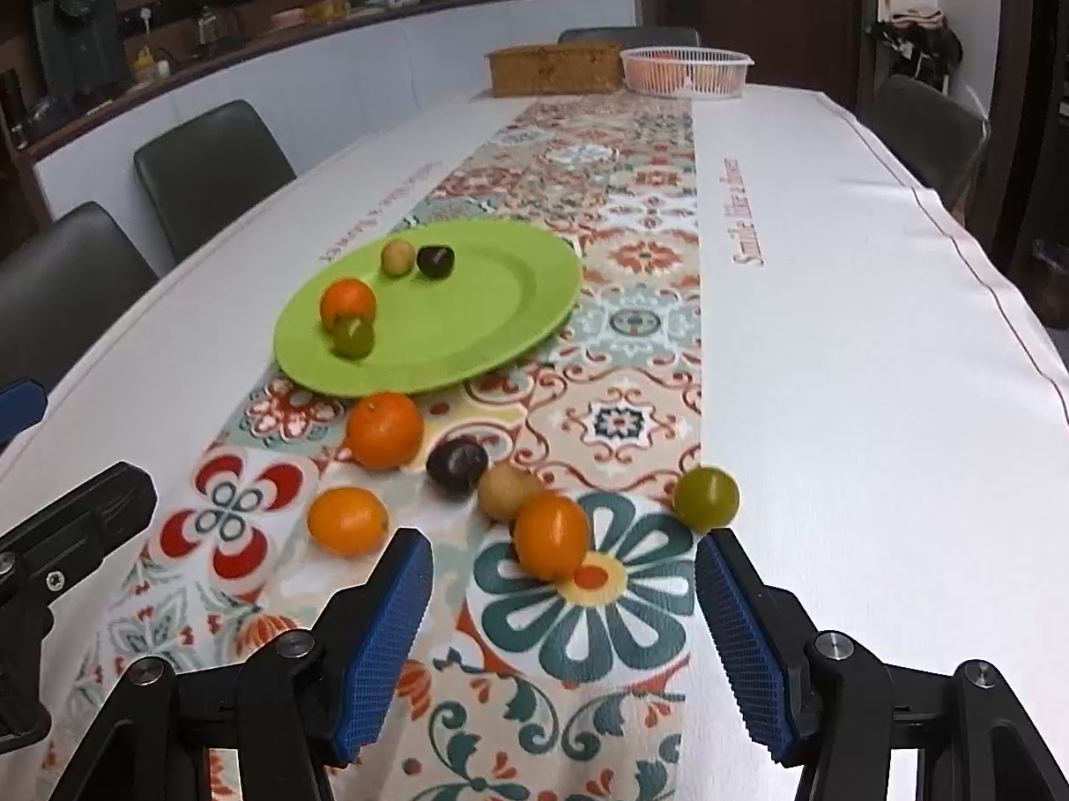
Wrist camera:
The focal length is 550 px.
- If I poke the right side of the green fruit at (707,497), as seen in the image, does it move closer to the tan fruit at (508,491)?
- Yes
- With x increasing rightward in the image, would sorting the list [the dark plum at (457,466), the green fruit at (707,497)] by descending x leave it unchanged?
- No
